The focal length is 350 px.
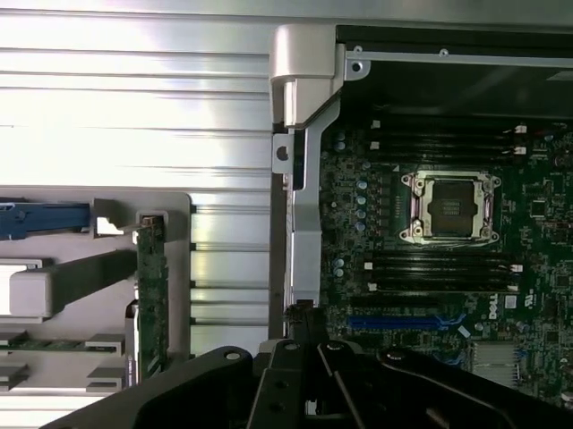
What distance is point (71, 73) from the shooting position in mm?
363

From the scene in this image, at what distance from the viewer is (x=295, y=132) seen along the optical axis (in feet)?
0.71

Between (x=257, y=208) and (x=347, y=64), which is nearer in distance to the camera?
(x=347, y=64)

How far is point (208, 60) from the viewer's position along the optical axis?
362mm

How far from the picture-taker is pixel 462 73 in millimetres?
227

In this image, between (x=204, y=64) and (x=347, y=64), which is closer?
(x=347, y=64)

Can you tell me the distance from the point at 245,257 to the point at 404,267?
162 mm

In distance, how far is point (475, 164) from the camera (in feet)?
1.15

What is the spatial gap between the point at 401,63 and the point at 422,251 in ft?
0.67

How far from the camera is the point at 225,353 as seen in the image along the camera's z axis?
104 millimetres

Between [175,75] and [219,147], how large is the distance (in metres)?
0.09

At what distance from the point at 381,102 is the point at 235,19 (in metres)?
0.18

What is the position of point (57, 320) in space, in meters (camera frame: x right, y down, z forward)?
(-0.238, 0.106, 0.364)

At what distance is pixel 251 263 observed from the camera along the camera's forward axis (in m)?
0.37

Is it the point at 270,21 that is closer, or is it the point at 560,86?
the point at 560,86

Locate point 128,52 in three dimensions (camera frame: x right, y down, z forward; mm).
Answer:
(-163, -173, 362)

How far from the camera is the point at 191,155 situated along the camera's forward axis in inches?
14.43
